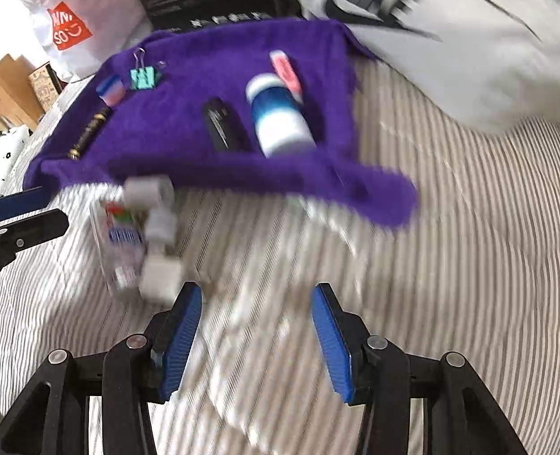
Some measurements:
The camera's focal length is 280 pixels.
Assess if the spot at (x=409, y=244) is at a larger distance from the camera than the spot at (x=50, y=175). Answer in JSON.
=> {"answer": false}
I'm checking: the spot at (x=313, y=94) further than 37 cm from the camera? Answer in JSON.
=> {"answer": false}
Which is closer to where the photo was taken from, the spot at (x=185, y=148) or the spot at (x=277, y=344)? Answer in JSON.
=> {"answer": "spot at (x=277, y=344)"}
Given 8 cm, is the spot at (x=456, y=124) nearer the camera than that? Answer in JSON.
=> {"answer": false}
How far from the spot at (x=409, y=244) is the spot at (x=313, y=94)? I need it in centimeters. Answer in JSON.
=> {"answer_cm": 15.2}
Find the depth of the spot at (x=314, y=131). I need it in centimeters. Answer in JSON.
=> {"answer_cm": 20.4}
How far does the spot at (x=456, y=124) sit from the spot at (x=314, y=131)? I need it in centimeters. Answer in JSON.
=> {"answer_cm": 13.5}
